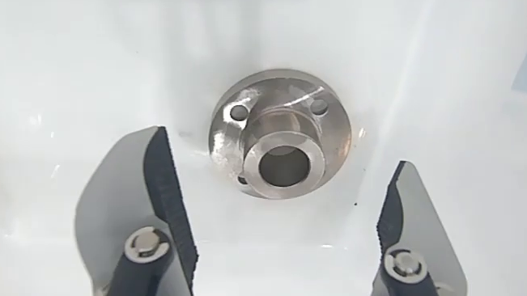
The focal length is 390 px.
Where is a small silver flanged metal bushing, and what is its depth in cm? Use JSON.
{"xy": [281, 128], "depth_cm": 13.5}
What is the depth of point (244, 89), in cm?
14.2
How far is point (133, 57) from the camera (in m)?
0.14
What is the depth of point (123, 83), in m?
0.14
